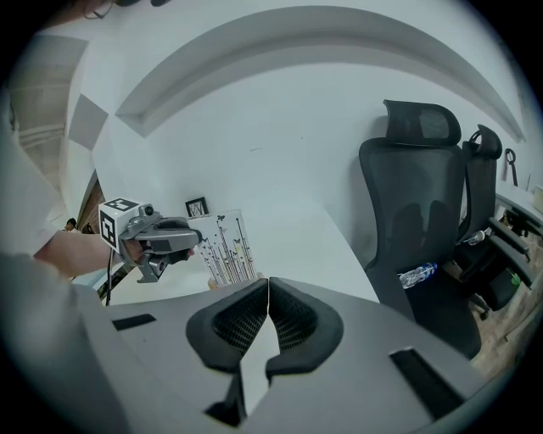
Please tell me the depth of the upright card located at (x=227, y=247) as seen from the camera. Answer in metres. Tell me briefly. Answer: About 0.18 meters from the camera.
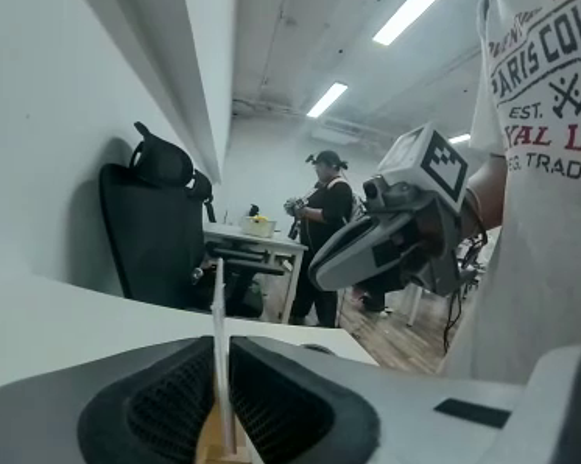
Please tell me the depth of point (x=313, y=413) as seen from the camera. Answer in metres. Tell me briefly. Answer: About 0.07 meters from the camera.
